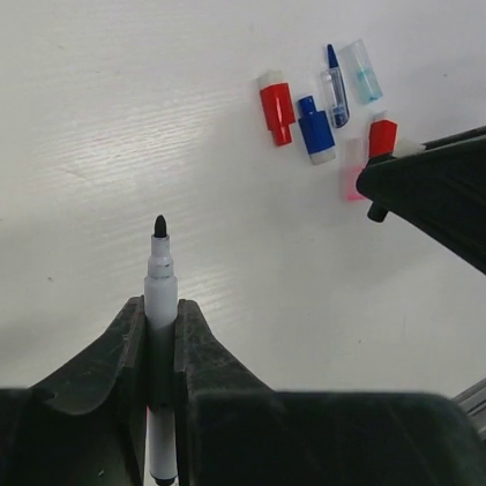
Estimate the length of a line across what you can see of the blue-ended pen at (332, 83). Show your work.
Real span ≈ 4.7 cm
Edges: (326, 53), (342, 126)
Span in pixels = √((342 − 326)² + (126 − 53)²) = 75 px
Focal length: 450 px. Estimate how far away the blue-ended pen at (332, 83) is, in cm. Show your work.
Depth = focal length × real span / span in pixels = 450 × 4.7 / 75 = 28.2 cm
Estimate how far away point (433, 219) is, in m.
0.198
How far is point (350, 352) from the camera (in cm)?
30.0
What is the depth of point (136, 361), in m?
0.093
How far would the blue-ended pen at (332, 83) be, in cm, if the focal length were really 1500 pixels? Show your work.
Depth = focal length × real span / span in pixels = 1500 × 4.7 / 75 = 94.0 cm
